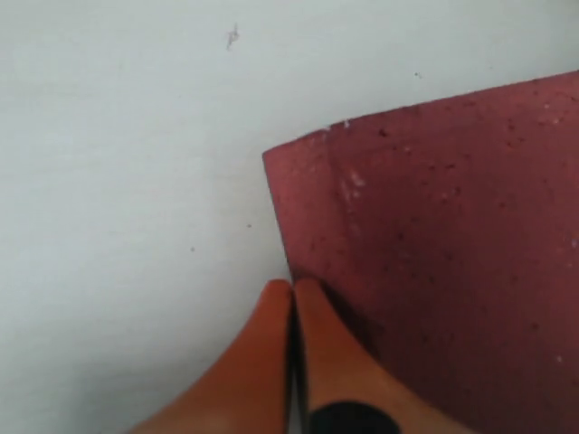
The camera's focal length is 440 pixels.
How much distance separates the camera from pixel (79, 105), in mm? ~127 millimeters
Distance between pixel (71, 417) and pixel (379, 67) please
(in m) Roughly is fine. ~0.14 meters
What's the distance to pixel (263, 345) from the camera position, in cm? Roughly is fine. ~8 centimeters
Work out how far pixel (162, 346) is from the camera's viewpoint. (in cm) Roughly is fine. ~13 centimeters
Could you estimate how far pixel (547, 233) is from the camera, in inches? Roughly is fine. ~5 inches
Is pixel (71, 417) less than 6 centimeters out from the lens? no
